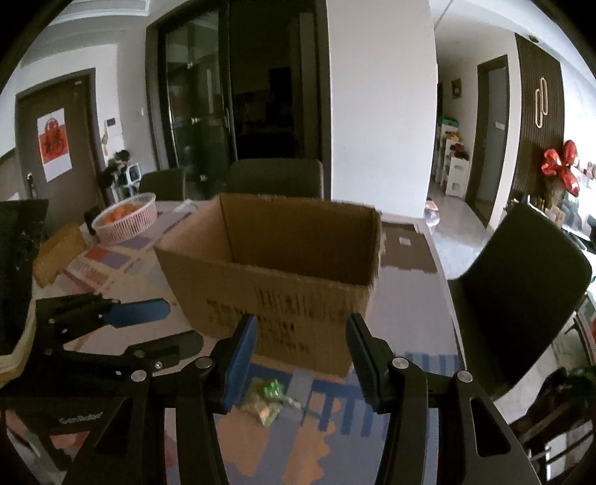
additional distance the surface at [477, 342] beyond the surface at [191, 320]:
17 cm
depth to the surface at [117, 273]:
43 cm
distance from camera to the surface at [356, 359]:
9 cm
